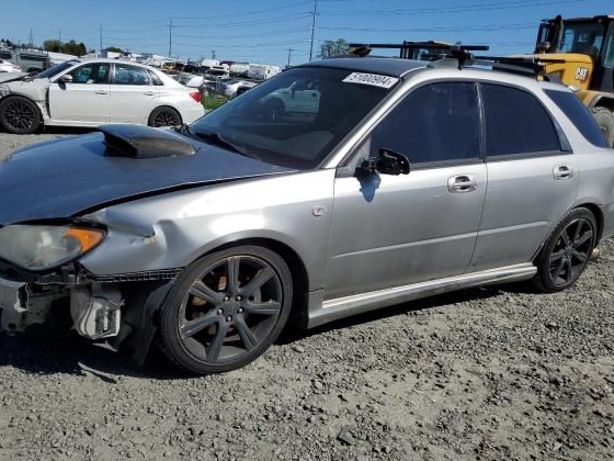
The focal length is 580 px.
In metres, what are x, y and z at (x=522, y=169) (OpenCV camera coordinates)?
(1.49, -0.42, 4.00)

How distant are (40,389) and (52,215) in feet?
2.80

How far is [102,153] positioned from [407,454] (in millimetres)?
2301

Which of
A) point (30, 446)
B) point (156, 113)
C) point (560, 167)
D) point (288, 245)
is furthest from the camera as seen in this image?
point (156, 113)

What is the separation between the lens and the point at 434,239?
11.9 feet

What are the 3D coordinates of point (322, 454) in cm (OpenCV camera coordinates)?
(7, 98, 251)

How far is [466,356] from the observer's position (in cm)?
357

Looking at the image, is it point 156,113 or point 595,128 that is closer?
point 595,128

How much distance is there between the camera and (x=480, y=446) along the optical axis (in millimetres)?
2688

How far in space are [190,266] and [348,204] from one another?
0.95 meters

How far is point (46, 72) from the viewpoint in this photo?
1117cm

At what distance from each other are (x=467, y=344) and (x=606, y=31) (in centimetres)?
926

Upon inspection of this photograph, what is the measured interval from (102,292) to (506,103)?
2.99m

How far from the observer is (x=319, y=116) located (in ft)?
11.7

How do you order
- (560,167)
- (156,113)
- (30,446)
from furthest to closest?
(156,113)
(560,167)
(30,446)

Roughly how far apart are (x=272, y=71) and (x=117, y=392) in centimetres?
5720

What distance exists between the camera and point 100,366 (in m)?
2.99

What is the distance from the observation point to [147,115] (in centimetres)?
1168

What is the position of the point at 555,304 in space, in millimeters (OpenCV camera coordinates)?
(1948, 580, 4527)

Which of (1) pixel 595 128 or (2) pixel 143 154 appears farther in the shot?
(1) pixel 595 128

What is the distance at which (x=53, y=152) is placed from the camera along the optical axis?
3.47 m

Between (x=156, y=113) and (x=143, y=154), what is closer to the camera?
(x=143, y=154)

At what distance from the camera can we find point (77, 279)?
2.54 m
